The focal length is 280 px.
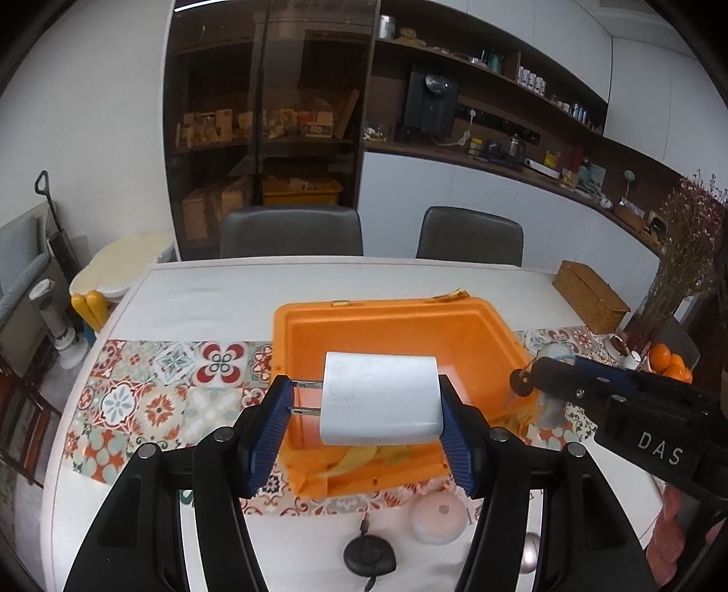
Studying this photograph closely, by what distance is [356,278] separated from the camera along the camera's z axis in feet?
2.151

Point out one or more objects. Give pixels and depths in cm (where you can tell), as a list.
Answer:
- pale pink round puck (439,517): 24.3 cm
- white wall charger (380,399): 9.7 cm
- open orange plastic bin (482,337): 37.0 cm
- silver ball (528,558)

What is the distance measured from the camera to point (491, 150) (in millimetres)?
1220

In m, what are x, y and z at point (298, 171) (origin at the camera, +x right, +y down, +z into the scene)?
(-0.329, -0.731, 1.330)

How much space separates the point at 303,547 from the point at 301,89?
156.8cm

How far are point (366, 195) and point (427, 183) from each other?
26.6 cm

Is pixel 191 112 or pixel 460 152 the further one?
pixel 460 152

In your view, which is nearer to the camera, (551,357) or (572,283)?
(551,357)

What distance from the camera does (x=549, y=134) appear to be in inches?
51.80

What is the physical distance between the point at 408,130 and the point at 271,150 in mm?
768

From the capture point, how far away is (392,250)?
123.5 centimetres

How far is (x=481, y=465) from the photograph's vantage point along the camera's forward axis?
0.066 m

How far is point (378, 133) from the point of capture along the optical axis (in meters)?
1.060

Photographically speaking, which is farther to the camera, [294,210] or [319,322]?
[294,210]

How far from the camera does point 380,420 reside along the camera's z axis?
0.303 feet

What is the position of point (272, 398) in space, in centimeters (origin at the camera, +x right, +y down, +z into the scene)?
(-3.3, 3.3, 9.8)

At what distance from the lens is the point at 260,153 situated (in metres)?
0.974

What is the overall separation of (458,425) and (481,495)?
0.085ft
